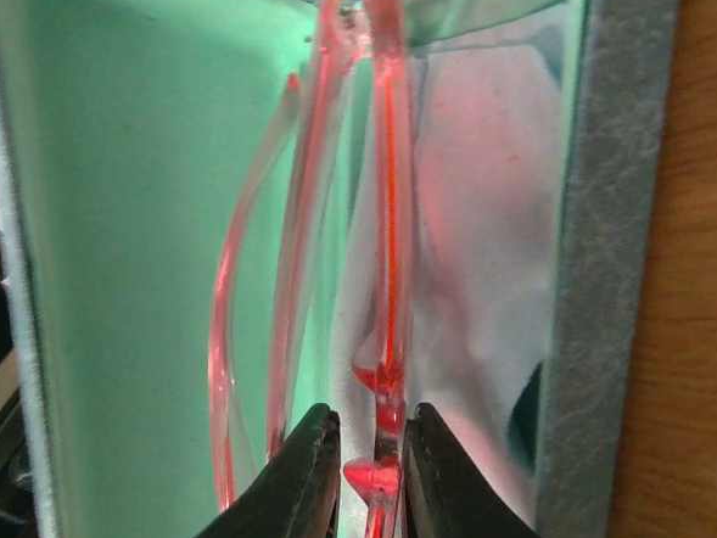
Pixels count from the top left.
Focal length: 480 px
<question>Where along the depth axis is the pale cloth at [487, 213], counting from the camera (cm)? Tell me briefly.</question>
<answer>8.2 cm.</answer>
<question>Find the depth of the red-pink sunglasses at [387, 274]. In cm, please. Tell me briefly.</question>
<answer>10.0 cm, roughly.</answer>
<question>please estimate depth for the spot at pixel [578, 218]
In cm, please. Tell me briefly.</question>
<answer>The spot at pixel [578, 218] sits about 6.0 cm away.</answer>
<question>What is the depth value of the spot at pixel [497, 405] (cm)? Tell me briefly.</question>
<answer>Approximately 8.3 cm.</answer>
<question>How long would a straight line from the spot at pixel [497, 405] to the spot at pixel [11, 398] be (cm)? Tell me briefly.</question>
<answer>Roughly 15.2 cm in a straight line.</answer>
<question>Which one is closer up, the spot at pixel [704, 440] or the spot at pixel [405, 151]? Tell me briefly.</question>
<answer>the spot at pixel [704, 440]</answer>
